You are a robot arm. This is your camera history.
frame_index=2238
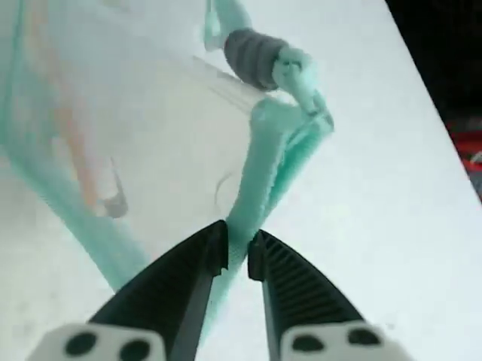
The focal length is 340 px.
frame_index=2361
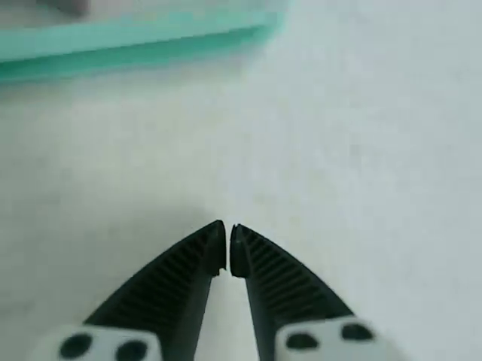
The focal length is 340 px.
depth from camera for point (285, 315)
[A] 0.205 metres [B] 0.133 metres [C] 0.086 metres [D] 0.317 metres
C
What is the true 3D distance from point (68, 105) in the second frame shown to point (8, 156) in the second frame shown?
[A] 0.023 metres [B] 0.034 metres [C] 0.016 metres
B
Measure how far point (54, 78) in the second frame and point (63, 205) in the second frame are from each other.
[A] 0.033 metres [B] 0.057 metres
B
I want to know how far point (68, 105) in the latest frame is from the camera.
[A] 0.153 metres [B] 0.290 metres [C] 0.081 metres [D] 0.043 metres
A
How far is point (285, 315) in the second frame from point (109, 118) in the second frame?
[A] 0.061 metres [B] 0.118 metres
B
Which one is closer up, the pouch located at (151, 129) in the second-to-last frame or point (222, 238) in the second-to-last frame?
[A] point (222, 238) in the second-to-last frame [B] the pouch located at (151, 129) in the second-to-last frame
A
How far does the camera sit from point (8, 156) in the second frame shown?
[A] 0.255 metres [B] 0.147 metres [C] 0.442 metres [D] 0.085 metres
B
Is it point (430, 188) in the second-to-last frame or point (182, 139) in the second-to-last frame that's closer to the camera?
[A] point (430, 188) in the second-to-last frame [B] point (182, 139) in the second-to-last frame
B
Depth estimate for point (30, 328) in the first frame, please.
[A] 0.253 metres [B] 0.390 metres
A
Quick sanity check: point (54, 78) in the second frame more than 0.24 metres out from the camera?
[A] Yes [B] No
B
